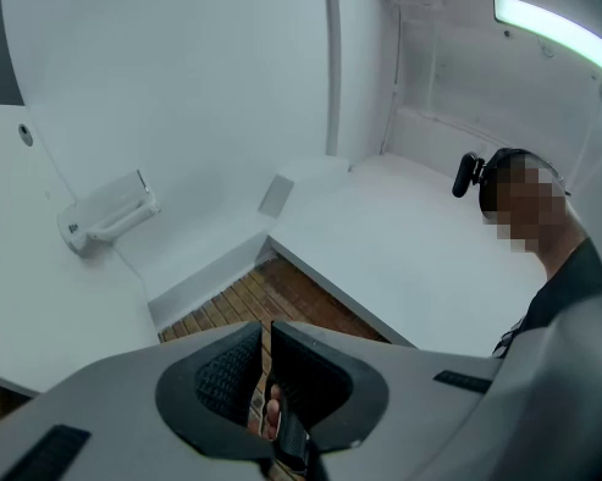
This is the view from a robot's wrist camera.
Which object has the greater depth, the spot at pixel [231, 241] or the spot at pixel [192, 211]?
the spot at pixel [231, 241]
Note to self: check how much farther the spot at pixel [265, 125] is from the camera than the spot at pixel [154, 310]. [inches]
~5.6 inches
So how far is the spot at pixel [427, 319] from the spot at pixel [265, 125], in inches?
~40.0 inches
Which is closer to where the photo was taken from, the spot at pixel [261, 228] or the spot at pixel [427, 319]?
the spot at pixel [427, 319]
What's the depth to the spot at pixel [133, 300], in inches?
~16.9 inches
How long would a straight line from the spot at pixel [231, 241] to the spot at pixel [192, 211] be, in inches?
~8.5 inches
